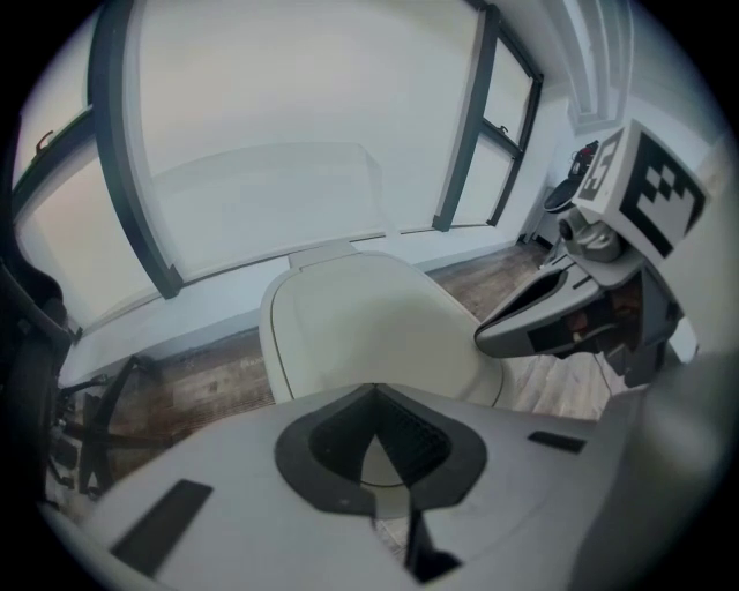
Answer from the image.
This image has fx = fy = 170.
Is the spot at (373, 333) out past 0.08m from the camera? yes
Compute the depth of the spot at (412, 315) in camera coordinates. (in meters) Number only. 0.163
Tell me how far into the scene the spot at (428, 401) sits, measured from the camera. (in meters) Number only. 0.079
Compute the depth of the spot at (415, 147) in camera coordinates. (in meters) Number only. 0.772
I need to know which is nearer the camera, the spot at (300, 382) or the spot at (383, 172). spot at (300, 382)
